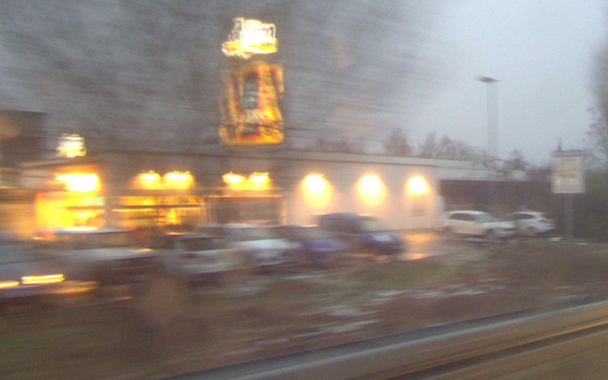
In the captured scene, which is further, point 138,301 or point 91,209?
point 138,301

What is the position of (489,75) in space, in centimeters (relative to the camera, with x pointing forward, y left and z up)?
(2928, -882, 524)

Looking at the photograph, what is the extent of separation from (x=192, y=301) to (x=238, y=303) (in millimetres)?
1353

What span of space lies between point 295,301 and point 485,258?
1303 centimetres

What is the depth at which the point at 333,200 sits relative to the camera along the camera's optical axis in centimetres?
3970

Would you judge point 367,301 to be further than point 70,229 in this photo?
Yes

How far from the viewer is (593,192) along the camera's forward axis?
3788cm

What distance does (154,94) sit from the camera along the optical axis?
5430 mm

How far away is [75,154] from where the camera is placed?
5552mm

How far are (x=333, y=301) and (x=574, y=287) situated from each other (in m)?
8.01

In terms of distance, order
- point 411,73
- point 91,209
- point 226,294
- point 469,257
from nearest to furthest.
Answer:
point 91,209, point 411,73, point 226,294, point 469,257

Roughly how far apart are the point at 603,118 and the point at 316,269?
11699 mm

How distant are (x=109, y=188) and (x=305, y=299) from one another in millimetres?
11719

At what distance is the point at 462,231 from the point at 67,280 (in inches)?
1198

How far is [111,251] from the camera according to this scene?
20.0 ft

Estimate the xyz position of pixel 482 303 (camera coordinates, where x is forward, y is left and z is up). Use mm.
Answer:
(16020, -4645, -2821)

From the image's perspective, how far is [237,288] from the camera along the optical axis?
18508 mm

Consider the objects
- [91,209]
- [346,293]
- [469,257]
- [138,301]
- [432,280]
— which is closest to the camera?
[91,209]

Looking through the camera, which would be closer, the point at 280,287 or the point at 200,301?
the point at 200,301

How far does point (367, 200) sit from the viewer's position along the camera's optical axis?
41.6m

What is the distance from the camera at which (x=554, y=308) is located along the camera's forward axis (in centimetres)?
1681

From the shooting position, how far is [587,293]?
18382 millimetres

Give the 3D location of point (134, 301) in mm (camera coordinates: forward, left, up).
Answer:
(16499, 4210, -2708)
